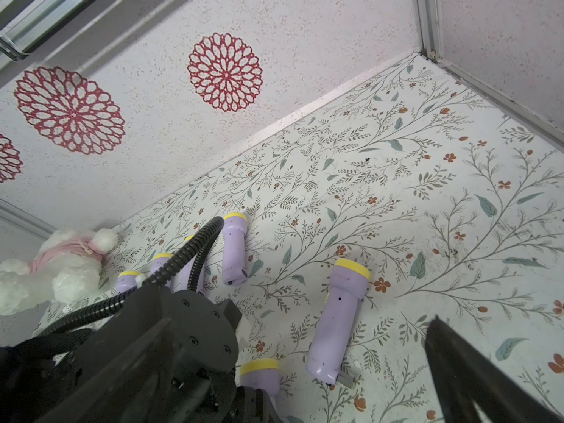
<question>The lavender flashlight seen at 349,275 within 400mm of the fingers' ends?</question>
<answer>Yep.</answer>
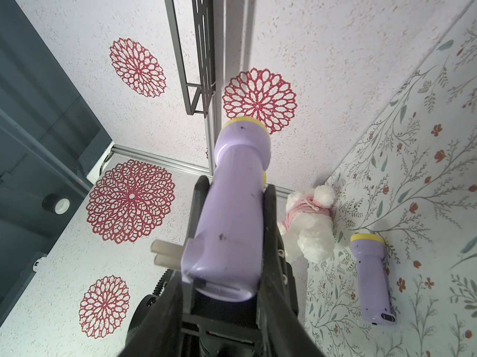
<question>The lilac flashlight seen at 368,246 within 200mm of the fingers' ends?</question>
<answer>Nope.</answer>
